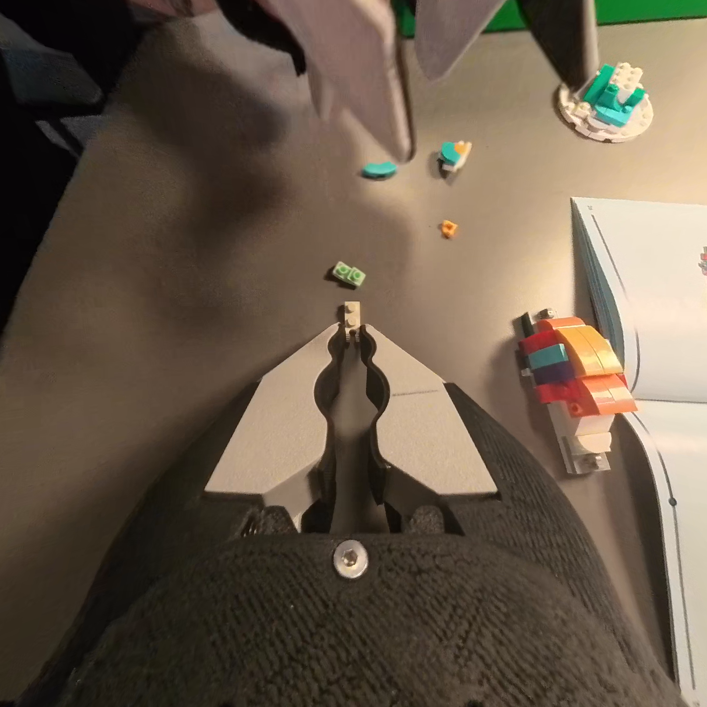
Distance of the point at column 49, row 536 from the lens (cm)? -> 12.4 cm.
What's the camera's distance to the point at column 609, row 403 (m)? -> 0.120 m.
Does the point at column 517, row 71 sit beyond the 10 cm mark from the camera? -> Yes.
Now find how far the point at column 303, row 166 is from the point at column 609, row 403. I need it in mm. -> 204 mm.
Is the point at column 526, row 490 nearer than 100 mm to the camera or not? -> Yes.
